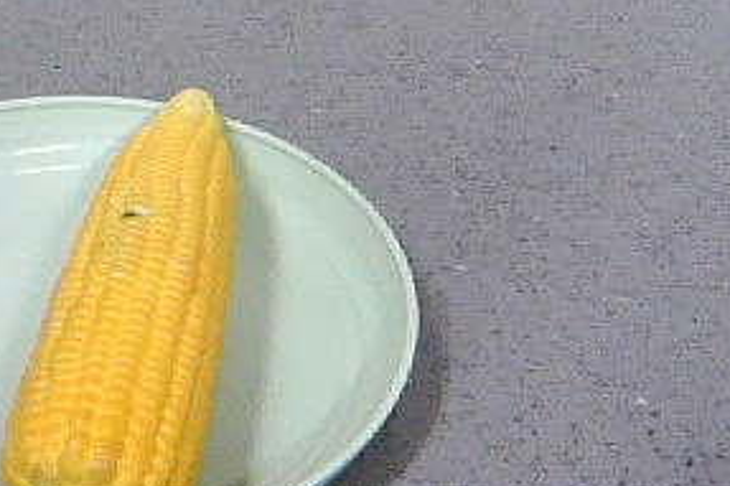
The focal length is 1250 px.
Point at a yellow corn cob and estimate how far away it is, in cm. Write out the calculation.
Position in the image: (113, 408)
Edge pixels: (53, 303), (223, 333)
Size in the image = √((223 - 53)² + (333 - 303)²) = 173 px
Real size ≈ 4.6 cm
Depth = focal length × real size / size in the image = 1250 × 4.6 / 173 = 33.2 cm
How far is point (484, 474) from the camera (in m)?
0.372
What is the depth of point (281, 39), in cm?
52.3
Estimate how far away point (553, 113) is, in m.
0.511
